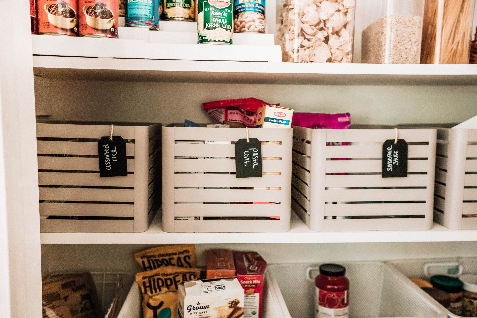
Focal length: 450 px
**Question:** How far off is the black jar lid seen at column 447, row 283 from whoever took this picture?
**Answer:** The camera is 40.4 in from the black jar lid seen at column 447, row 283.

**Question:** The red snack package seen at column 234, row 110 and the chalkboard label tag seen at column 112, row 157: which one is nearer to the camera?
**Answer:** Should be the chalkboard label tag.

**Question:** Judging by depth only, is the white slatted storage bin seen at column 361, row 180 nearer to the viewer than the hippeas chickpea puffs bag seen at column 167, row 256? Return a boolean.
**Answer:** True

